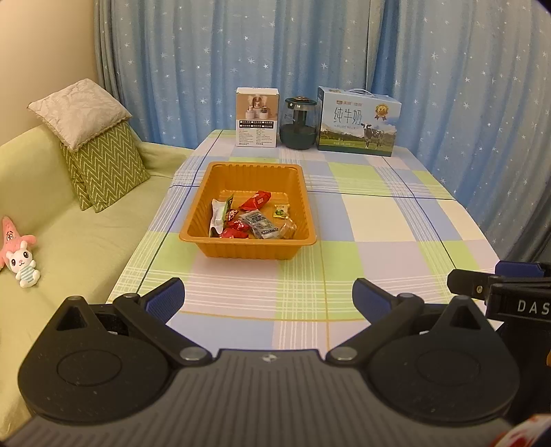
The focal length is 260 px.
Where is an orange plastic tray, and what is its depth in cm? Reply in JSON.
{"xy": [253, 172], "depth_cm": 59.1}
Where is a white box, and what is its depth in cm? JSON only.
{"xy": [256, 117], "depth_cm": 77.5}
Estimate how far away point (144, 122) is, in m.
1.365
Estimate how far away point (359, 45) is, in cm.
75.0
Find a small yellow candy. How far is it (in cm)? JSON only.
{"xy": [281, 210], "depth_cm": 53.7}
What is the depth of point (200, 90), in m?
1.127
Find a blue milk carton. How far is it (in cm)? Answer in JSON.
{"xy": [358, 120], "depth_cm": 76.8}
